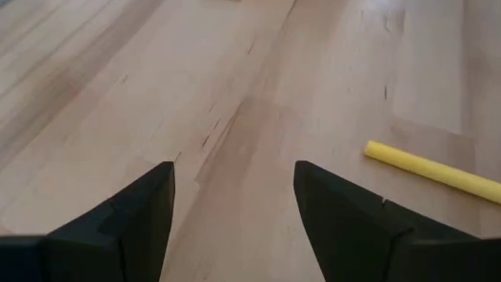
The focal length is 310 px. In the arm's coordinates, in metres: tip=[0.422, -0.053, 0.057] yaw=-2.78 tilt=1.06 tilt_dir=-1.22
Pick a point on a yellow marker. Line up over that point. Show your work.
Yellow marker: at (490, 191)
Where the gripper would land: (229, 241)
Error right in the picture ≈ 0.137 m
Error up in the picture ≈ 0.020 m
Picture right, in the arm's axes = (cos(yaw), sin(yaw)) = (cos(-2.78), sin(-2.78)) = (-0.935, -0.354)
Picture up, in the arm's axes = (-sin(yaw), cos(yaw)) = (0.354, -0.935)
Move = error right × picture right + error up × picture up = 0.137 × (-0.935, -0.354) + 0.020 × (0.354, -0.935) = (-0.121, -0.067) m
New position = tip + move = (0.422, -0.053) + (-0.121, -0.067) = (0.301, -0.120) m
Distance to move = √((-0.121)² + (-0.067)²) = 0.138 m
Lined up before the move (within 0.02 m)? 0.138 ≥ 0.02, so no
